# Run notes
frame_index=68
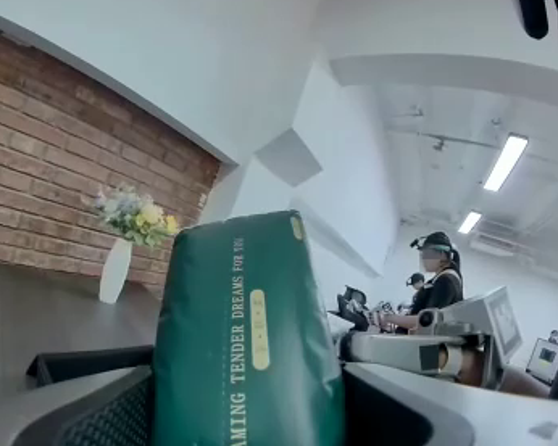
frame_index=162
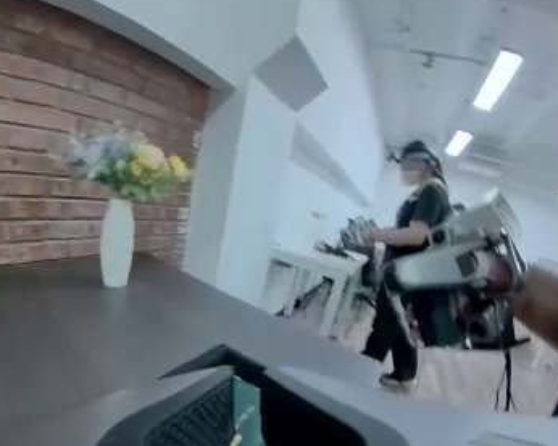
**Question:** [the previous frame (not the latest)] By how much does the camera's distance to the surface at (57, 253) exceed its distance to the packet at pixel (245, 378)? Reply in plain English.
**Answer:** The gap is 51.3 cm.

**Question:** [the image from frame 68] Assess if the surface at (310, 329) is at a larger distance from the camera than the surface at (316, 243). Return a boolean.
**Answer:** False

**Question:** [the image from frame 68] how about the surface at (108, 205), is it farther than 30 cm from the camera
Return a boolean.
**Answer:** True

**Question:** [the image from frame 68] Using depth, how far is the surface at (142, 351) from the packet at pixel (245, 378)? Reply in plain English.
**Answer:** About 34.7 cm.

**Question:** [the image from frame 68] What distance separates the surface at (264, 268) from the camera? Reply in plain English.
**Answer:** I'd say 11.8 cm.

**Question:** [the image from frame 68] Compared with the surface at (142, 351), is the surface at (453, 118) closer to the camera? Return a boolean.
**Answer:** False

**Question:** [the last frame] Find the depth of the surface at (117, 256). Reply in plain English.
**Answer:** I'd estimate 46.1 cm.

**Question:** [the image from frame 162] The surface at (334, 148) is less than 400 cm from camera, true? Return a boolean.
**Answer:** True

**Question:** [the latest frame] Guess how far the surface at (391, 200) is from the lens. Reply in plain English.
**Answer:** It's roughly 471.1 cm from the lens.

